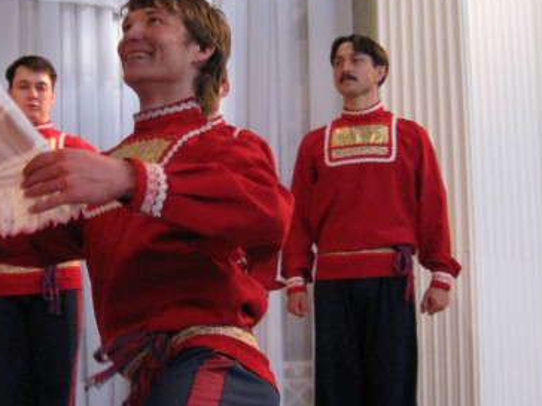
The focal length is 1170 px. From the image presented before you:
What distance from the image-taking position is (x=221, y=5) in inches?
186

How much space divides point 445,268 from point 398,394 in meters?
0.38

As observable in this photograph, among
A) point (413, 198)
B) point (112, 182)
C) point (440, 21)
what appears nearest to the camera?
point (112, 182)

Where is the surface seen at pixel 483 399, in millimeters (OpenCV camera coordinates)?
(679, 631, 3783)

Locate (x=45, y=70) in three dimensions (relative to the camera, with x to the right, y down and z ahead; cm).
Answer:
(-67, -39, 348)

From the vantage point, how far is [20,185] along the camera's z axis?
1682 millimetres

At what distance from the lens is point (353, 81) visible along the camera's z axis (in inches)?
135

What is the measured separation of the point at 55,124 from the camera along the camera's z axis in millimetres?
4720

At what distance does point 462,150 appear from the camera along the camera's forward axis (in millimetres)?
3944

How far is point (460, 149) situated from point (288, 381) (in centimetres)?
117

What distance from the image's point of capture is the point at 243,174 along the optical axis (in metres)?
1.66

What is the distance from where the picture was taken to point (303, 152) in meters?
3.49

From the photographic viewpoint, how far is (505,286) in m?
3.96

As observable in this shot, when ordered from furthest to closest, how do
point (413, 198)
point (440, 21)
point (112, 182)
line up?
point (440, 21)
point (413, 198)
point (112, 182)

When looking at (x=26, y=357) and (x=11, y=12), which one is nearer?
(x=26, y=357)

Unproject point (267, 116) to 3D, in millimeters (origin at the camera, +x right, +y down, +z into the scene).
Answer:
(-16, -335, 4599)

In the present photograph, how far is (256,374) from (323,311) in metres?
1.65

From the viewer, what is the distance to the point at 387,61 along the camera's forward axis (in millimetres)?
3550

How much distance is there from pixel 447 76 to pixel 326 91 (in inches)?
25.2

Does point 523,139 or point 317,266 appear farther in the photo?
point 523,139

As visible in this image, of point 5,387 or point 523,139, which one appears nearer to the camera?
point 5,387

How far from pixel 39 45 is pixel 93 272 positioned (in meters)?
3.13

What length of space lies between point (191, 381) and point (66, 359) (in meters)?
1.87
